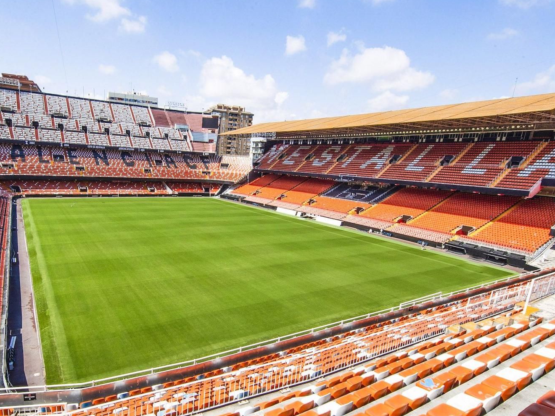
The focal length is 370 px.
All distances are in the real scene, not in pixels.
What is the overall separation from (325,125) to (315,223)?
36.5 feet

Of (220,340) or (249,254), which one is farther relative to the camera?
(249,254)

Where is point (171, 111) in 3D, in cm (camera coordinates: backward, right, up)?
(-6244, -1845, 1676)

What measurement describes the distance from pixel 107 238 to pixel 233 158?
3526 cm

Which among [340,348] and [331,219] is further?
[331,219]

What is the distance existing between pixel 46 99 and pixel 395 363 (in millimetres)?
59556

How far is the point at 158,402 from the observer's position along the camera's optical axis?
6794 millimetres

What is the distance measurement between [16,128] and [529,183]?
54828mm

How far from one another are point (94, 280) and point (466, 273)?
19021 mm

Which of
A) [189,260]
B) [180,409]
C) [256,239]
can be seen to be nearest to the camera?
[180,409]

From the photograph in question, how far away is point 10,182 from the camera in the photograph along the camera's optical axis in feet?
131

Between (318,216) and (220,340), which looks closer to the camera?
(220,340)

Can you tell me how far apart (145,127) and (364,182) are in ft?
118

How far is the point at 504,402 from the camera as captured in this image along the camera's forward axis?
545cm

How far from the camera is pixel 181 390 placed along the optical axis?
7475 mm

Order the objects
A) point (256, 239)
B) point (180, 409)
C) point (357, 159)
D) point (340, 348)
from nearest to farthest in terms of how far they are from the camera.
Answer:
point (180, 409) → point (340, 348) → point (256, 239) → point (357, 159)

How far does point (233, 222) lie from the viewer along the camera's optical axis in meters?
31.5

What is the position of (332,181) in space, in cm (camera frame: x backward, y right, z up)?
(-4299, 631, 312)

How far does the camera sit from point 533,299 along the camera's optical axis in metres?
12.3

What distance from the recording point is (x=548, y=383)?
601cm

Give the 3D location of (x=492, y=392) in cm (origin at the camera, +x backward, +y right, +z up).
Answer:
(-548, 307, -265)

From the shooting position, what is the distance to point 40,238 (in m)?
22.3

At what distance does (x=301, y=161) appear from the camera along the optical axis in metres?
47.9
